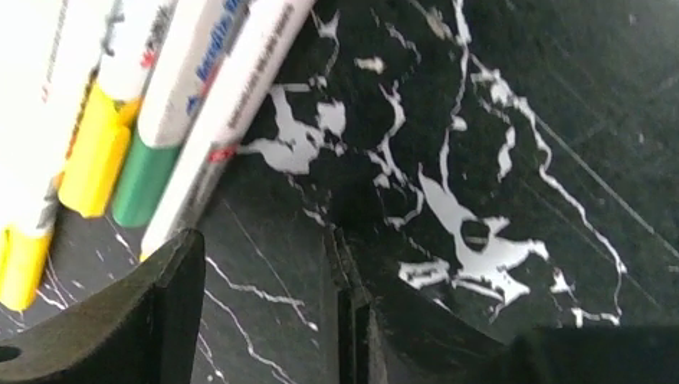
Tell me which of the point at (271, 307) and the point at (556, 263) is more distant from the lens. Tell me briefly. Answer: The more distant is the point at (271, 307).
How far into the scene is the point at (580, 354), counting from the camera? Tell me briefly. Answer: Roughly 0.035 meters from the viewpoint.
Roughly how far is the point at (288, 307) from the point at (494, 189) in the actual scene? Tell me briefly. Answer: Around 0.070 meters.
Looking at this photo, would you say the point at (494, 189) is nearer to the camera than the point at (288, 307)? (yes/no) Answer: yes
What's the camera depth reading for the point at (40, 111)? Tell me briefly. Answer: 0.137 meters from the camera.
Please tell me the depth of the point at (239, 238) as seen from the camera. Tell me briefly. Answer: About 0.161 meters from the camera.
